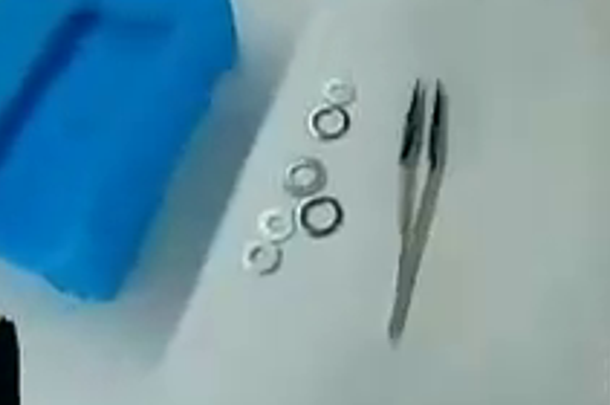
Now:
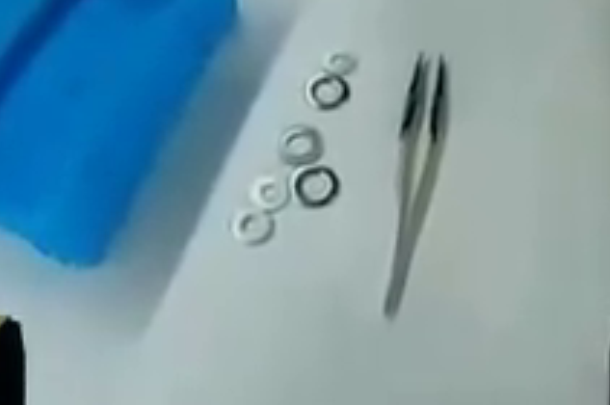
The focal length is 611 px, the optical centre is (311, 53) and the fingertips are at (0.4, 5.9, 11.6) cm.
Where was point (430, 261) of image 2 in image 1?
[432, 284]
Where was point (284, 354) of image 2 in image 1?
[294, 379]
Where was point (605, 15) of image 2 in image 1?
[602, 27]
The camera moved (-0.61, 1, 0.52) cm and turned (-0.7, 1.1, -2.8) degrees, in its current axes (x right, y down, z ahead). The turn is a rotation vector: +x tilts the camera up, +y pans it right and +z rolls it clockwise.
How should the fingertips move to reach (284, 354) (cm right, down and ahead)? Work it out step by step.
Same point in image 1: (294, 379)
Lens distortion: too large to triangulate
Depth by eye ≈ 19.1 cm
Right of the camera ≈ -0.9 cm
Down from the camera ≈ 10.3 cm
From the fingertips = (right, down, depth) - fingertips = (-0.9, 10.3, 19.1) - (0.4, 5.9, 11.6) = (-1.3, 4.4, 7.5) cm
If I closed now, would that point be between the fingertips? no
